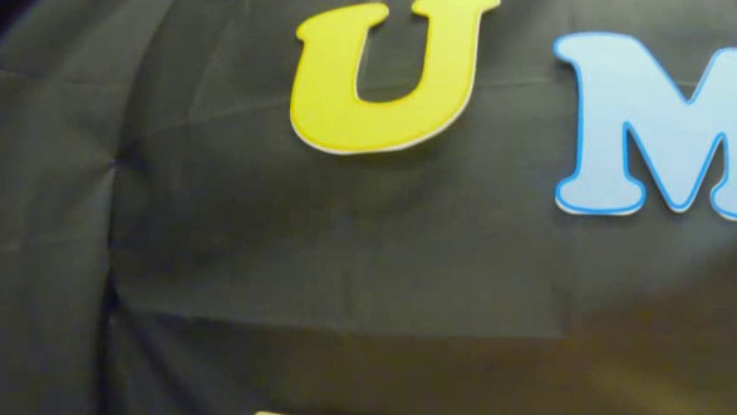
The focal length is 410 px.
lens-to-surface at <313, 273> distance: 24 inches
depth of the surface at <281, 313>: 25 inches
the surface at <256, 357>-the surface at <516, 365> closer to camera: the surface at <516, 365>
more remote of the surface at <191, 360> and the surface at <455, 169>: the surface at <191, 360>
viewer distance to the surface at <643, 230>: 18 inches
